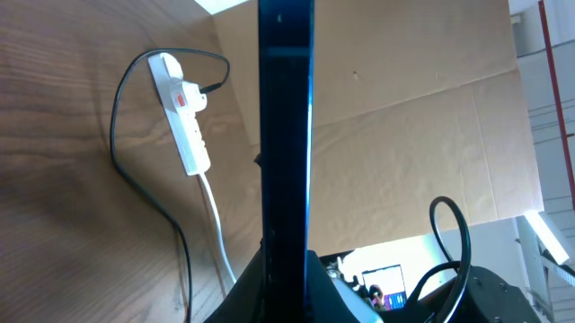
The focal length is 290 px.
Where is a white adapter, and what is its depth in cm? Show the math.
Position in the image: (184, 101)
Opposite edges: (167, 54), (208, 168)
Size in the image = √((208 − 167)² + (168 − 54)²) = 121 px
Real size ≈ 20.5 cm
Distance from the camera = focal length × real size ÷ size in the image = 290 × 20.5 ÷ 121 = 49.1 cm
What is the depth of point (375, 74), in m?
0.86
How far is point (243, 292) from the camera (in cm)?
6.5
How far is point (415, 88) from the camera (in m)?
0.84
